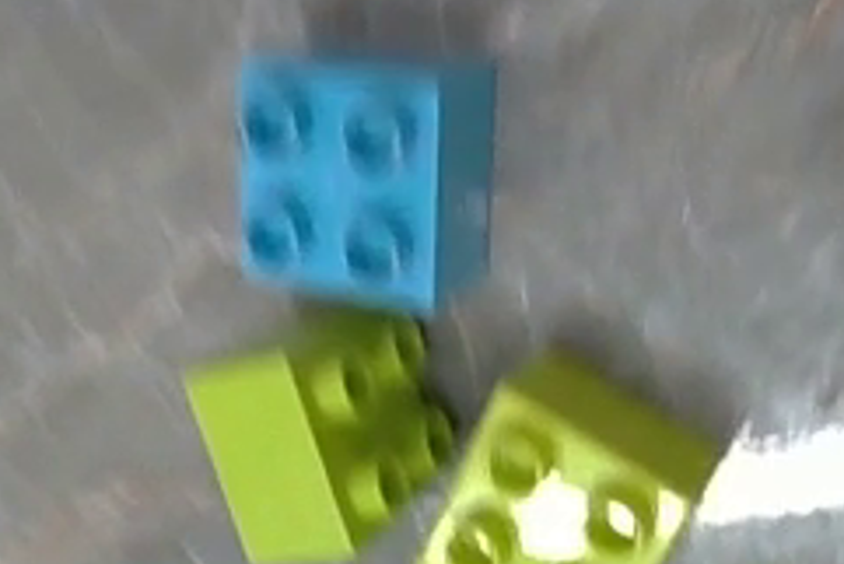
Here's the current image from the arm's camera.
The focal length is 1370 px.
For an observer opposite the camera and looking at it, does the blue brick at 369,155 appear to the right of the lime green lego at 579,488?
Yes.

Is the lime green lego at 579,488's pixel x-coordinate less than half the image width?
No.

